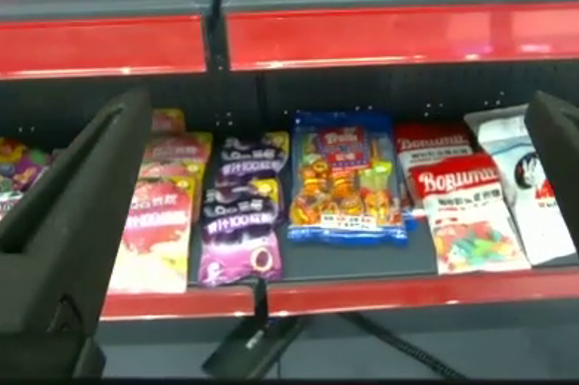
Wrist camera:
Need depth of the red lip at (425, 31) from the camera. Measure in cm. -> 33.8
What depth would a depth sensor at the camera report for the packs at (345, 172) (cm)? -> 70.8
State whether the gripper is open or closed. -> The gripper is open, with its fingers spread wide apart.
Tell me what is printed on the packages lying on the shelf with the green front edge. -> The shelf's front edge is red, not green, and some of its red-and-white packages say "Bonumi" or something similar.
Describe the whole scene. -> A dark store-style shelf with red edging holds a row of colorful snack or candy packages, including purple, blue, and red-and-white ones. Two dark gripper fingers reach in from the left and right sides of the view. Another red-edged shelf runs across the top.
